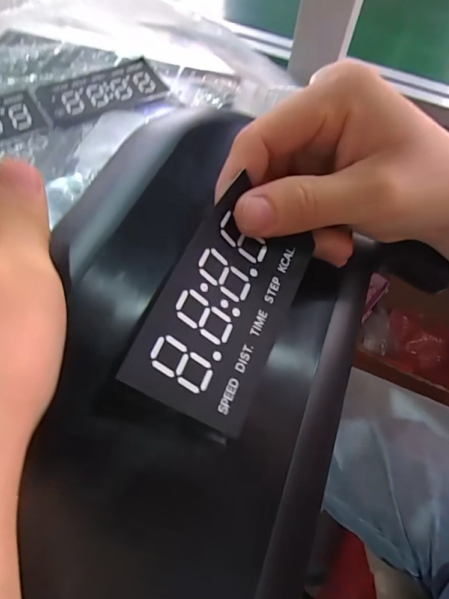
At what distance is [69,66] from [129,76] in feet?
0.169

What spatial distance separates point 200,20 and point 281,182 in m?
0.218

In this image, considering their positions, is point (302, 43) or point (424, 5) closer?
point (302, 43)

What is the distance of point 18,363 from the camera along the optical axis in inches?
3.80

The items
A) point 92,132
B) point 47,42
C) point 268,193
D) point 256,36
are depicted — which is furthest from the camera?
point 256,36

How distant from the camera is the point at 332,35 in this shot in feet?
1.269

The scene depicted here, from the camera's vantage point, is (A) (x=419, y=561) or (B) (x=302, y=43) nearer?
(A) (x=419, y=561)

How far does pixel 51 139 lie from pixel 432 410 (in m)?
0.420

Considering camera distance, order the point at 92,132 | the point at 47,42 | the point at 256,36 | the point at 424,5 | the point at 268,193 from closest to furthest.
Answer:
the point at 268,193
the point at 92,132
the point at 47,42
the point at 256,36
the point at 424,5

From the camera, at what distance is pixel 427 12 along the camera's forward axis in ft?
2.874

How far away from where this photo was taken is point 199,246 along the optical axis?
0.142 meters

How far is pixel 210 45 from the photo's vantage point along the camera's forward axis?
0.966 ft

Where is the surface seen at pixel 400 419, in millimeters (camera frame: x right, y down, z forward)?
(171, 117, 366)

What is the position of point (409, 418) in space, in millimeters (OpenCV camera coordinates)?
(181, 116, 368)

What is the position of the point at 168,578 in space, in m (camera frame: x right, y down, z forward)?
(-0.022, 0.110, 0.147)

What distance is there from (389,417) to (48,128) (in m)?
0.383

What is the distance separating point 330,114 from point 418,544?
0.376 metres

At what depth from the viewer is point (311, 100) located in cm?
14.4

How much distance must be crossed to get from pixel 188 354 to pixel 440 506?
0.323 m

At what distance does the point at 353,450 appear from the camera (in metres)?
0.357

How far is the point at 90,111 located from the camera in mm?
276

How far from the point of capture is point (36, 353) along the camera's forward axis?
0.101 meters

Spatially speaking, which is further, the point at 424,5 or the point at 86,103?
the point at 424,5
